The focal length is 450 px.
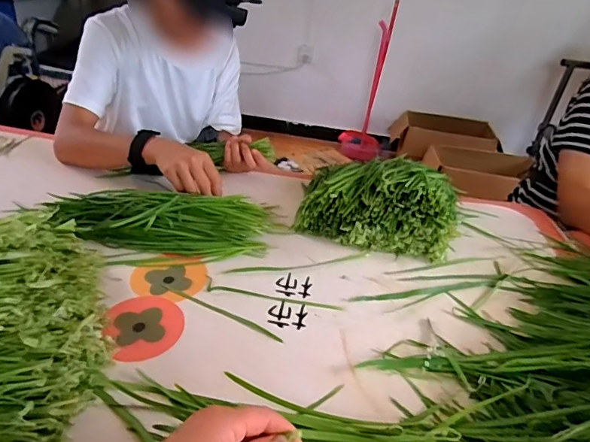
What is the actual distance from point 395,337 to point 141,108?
711mm

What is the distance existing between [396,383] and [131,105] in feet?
2.49

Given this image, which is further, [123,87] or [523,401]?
[123,87]

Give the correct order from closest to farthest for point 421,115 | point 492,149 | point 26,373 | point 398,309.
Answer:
point 26,373 < point 398,309 < point 492,149 < point 421,115

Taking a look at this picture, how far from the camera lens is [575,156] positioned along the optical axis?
0.89 m

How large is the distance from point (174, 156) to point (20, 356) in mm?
393

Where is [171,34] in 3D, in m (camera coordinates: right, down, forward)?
(-0.254, -0.384, 0.926)

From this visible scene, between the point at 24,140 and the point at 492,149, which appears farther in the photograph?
the point at 492,149

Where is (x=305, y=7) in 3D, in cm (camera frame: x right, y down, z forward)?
(5.9, -119.7, 254.8)

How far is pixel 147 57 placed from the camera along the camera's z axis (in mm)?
917

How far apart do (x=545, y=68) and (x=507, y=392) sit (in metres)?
2.46

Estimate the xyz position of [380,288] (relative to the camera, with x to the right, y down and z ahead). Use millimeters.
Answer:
(113, 90, 607)

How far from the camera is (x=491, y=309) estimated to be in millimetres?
591

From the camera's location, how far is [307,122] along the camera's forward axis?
2.91 m

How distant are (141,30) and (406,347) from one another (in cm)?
77.6

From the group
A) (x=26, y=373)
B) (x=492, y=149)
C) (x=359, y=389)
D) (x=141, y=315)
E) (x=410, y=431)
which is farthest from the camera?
(x=492, y=149)

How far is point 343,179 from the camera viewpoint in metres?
0.72

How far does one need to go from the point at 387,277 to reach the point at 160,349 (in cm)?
31.5

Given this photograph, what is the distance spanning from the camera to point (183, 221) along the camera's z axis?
25.17 inches

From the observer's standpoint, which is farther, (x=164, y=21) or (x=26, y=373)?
(x=164, y=21)

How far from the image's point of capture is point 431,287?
617 mm

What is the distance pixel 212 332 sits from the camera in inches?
19.86

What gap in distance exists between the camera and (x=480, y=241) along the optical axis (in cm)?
71.9
